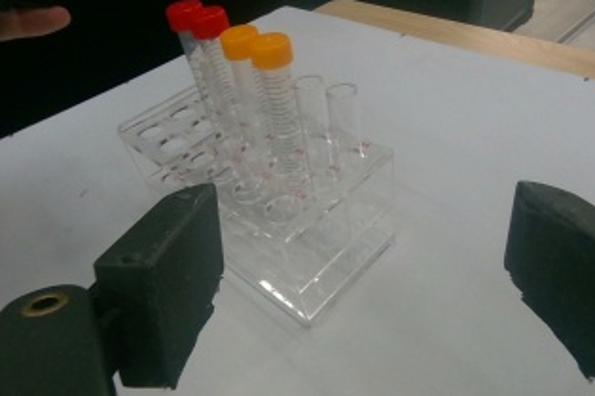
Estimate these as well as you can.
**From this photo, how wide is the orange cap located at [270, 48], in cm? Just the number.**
1.9

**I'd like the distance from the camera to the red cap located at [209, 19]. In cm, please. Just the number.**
21.9

